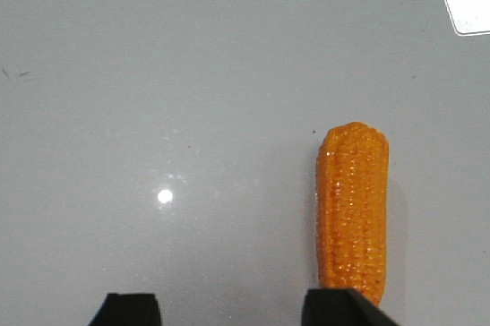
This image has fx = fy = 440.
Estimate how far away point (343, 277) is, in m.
0.257
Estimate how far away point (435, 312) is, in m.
0.274
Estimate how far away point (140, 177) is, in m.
0.352
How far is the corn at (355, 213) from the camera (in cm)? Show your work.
Real size ≈ 4.1 cm
Opposite edges: (317, 212), (385, 214)
Size in pixels = √((385 − 317)² + (214 − 212)²) = 68 px
Depth = focal length × real size ÷ size in pixels = 440 × 4.1 ÷ 68 = 26.5 cm
